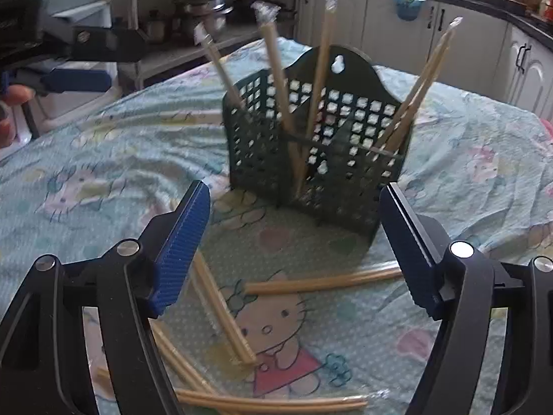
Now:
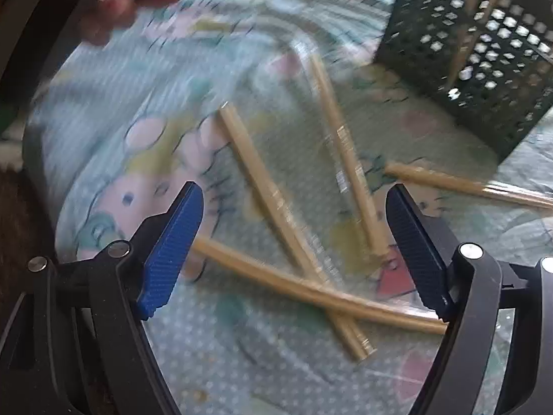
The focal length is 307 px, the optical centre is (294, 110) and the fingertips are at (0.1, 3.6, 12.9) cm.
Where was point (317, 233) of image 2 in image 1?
[196, 355]
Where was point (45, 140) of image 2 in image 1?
out of view
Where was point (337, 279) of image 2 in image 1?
[219, 387]
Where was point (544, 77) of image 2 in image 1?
[377, 165]
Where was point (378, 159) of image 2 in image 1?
[238, 284]
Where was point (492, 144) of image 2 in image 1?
[358, 230]
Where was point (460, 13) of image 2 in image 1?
[282, 131]
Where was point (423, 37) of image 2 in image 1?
[262, 158]
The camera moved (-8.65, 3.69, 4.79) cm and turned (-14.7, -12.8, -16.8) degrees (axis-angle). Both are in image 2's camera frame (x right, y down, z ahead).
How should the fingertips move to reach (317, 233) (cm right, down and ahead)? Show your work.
Match in image 1: (196, 355)
Lens distortion: too large to triangulate
Estimated depth ≈ 17.3 cm
Right of the camera ≈ 1.3 cm
Down from the camera ≈ 7.3 cm
From the fingertips = (right, down, depth) - fingertips = (1.3, 7.3, 17.3) - (0.1, 3.6, 12.9) = (1.2, 3.7, 4.4) cm
Between the fingers? no
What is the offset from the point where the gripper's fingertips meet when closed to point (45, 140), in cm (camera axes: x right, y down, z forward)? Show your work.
Match in image 1: out of view, so can't triangulate
Estimated depth ≈ 16.5 cm
Right of the camera ≈ -17.9 cm
Down from the camera ≈ 2.1 cm
From the fingertips = (right, down, depth) - fingertips = (-17.9, 2.1, 16.5) - (0.1, 3.6, 12.9) = (-18.0, -1.5, 3.6) cm
Between the fingers? no
